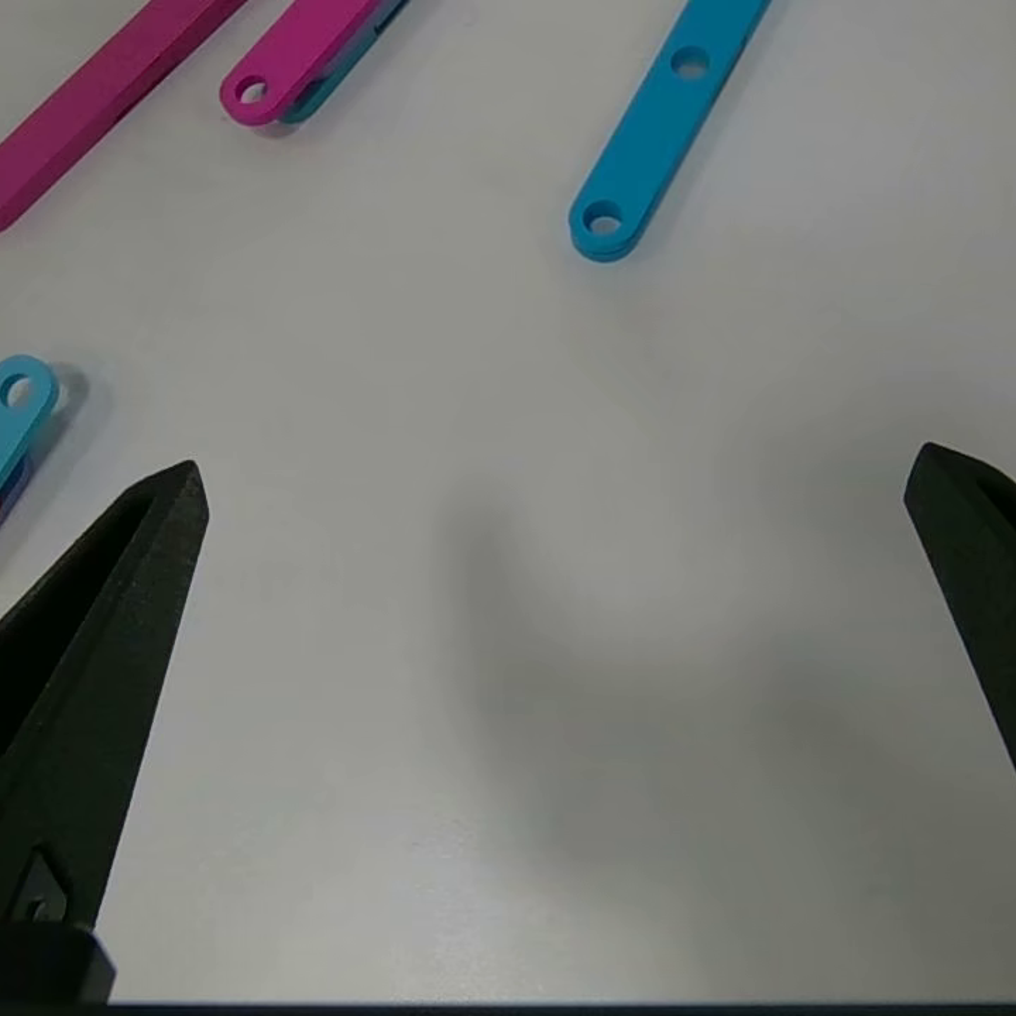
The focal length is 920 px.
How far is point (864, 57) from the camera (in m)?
0.236
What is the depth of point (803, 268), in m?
0.223
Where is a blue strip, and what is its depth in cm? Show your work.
Position in the image: (670, 107)
Opposite edges: (631, 103), (693, 138)
Size in pixels = √((693 - 631)² + (138 - 103)²) = 71 px
True size ≈ 1.9 cm
Depth = focal length × true size / size in pixels = 920 × 1.9 / 71 = 24.6 cm
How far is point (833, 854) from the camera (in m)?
0.186
